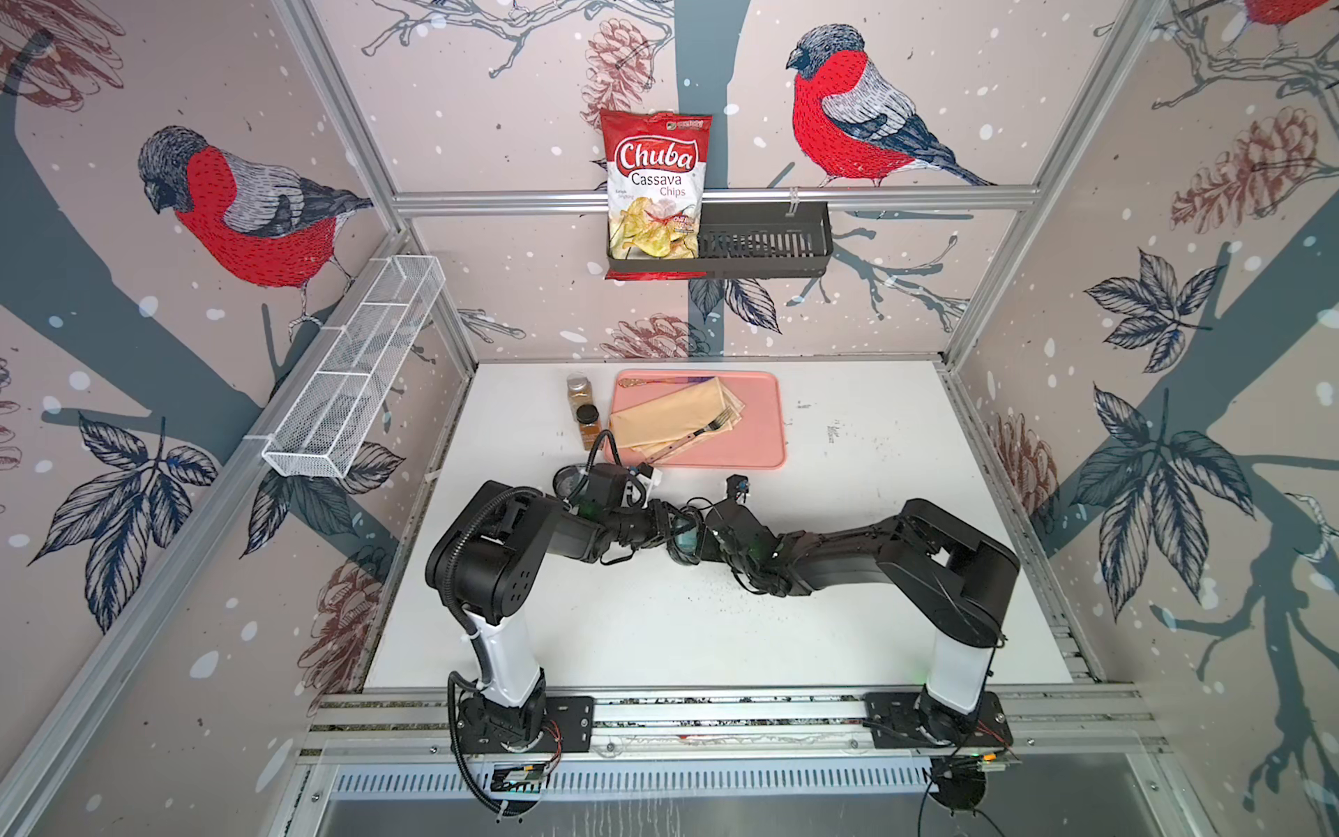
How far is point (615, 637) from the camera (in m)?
0.835
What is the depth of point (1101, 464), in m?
0.821
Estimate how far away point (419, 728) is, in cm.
75.8
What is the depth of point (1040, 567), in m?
0.953
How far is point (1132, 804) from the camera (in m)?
0.701
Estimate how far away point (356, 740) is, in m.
0.742
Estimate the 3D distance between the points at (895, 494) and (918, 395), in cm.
28.7
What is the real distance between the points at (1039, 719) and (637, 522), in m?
0.676
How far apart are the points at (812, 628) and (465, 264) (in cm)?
97.4
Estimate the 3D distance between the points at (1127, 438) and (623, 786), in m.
0.898
